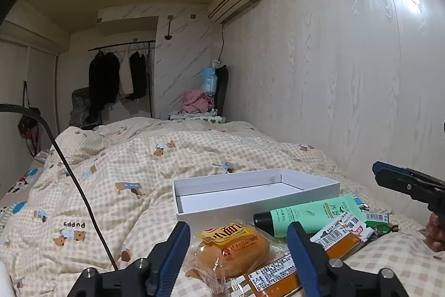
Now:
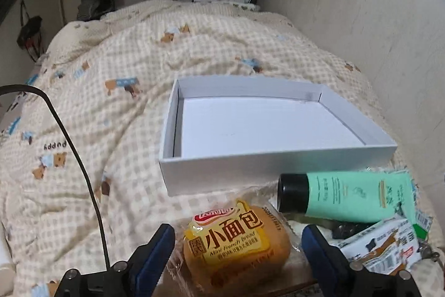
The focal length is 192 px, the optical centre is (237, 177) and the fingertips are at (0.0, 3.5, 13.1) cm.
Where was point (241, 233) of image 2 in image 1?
[235, 231]
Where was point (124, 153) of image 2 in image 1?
[140, 230]
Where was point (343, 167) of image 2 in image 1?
[295, 203]
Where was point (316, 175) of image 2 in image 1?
[275, 210]
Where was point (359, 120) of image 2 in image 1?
[310, 181]
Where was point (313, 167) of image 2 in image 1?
[274, 206]
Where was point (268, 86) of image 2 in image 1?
[241, 178]
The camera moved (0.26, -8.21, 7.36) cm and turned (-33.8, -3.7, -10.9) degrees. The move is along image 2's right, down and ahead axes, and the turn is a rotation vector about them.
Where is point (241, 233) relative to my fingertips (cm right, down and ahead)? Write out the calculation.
Match in image 1: (235, 231)
Lens distortion: small
With the camera's turn undone = (235, 231) rotated by (33.8, 3.7, 10.9) degrees = (249, 115)
Disparity in y = 115 − 233 = -118 px
Pixels from centre = 115 − 177 = -62 px
Depth = (focal length × move down − pixels from centre × move ahead) ÷ disparity = (192 × (-8.21) − (-62) × 7.36) ÷ (-118) = (-1576.32 − (-456.32)) ÷ (-118) = -1120 ÷ (-118) = 9.5 cm
Right of the camera = (x − centre x) × depth ÷ focal length = (241 − 237) × 9.5 ÷ 192 = 0.2 cm
Down from the camera = (y − centre y) × depth ÷ focal length = (233 − 177) × 9.5 ÷ 192 = 2.8 cm
Offset = (right, down, depth) − fingertips = (0.2, 2.8, 9.5) − (0.0, 3.5, 13.1) = (0.2, -0.7, -3.6) cm
Between the fingers? maybe
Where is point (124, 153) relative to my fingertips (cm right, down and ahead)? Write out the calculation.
Match in image 1: (140, 230)
Lens distortion: too large to triangulate
Estimated depth ≈ 21.1 cm
Right of the camera ≈ -14.4 cm
Down from the camera ≈ -3.0 cm
Offset = (right, down, depth) − fingertips = (-14.4, -3.0, 21.1) − (0.0, 3.5, 13.1) = (-14.4, -6.5, 8.0) cm
Between the fingers? no
